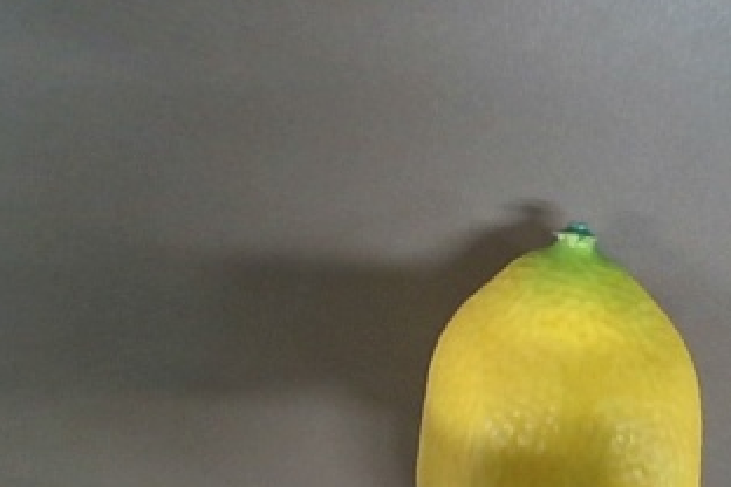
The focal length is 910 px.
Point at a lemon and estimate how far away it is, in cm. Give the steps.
Position in the image: (561, 408)
Edges: (420, 434), (699, 434)
Size in pixels = 699 - 420 = 279 px
True size ≈ 5.7 cm
Distance from the camera = focal length · true size / size in pixels = 910 · 5.7 / 279 = 18.6 cm
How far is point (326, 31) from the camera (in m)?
0.205
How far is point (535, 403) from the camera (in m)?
0.175
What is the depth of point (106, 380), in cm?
22.7
